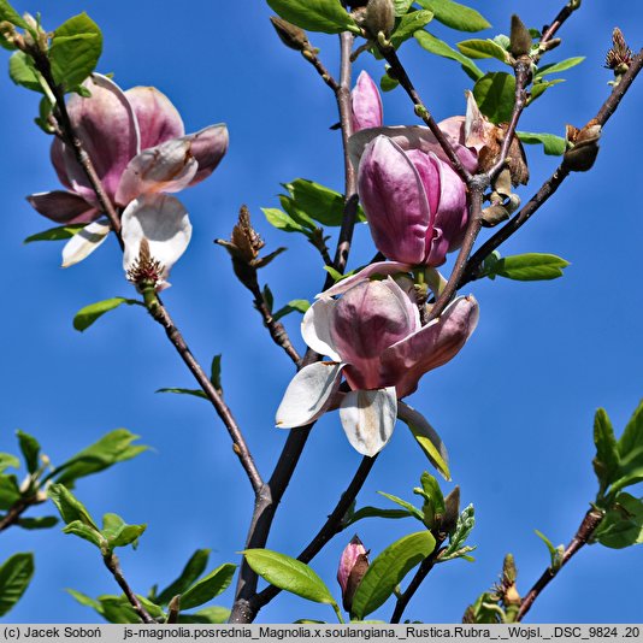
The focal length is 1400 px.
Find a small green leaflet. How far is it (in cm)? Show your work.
Pixel: (525, 266)
Edges: (484, 267), (568, 264)
Span in the image = sqrt((568 - 484)^2 + (267 - 264)^2) = 84 px
Physical span ≈ 5.5 cm
Distance = focal length * physical span / span in the image = 1400 * 5.5 / 84 = 91.7 cm
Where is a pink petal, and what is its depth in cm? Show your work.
Pixel: (99, 136)
Edges: (89, 201), (108, 78)
Span in the image = sqrt((108 - 89)^2 + (201 - 78)^2) = 124 px
Physical span ≈ 8.2 cm
Distance = focal length * physical span / span in the image = 1400 * 8.2 / 124 = 92.6 cm
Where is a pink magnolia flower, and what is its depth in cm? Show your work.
Pixel: (370, 357)
Edges: (281, 426), (471, 296)
Span in the image = sqrt((471 - 281)^2 + (426 - 296)^2) = 230 px
Physical span ≈ 13.3 cm
Distance = focal length * physical span / span in the image = 1400 * 13.3 / 230 = 81.0 cm
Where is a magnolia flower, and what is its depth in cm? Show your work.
Pixel: (127, 165)
Edges: (64, 264), (177, 112)
Span in the image = sqrt((177 - 64)^2 + (264 - 112)^2) = 189 px
Physical span ≈ 12.5 cm
Distance = focal length * physical span / span in the image = 1400 * 12.5 / 189 = 92.6 cm
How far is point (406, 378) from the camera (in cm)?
82.5
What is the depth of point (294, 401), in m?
0.822
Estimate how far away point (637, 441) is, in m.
0.739
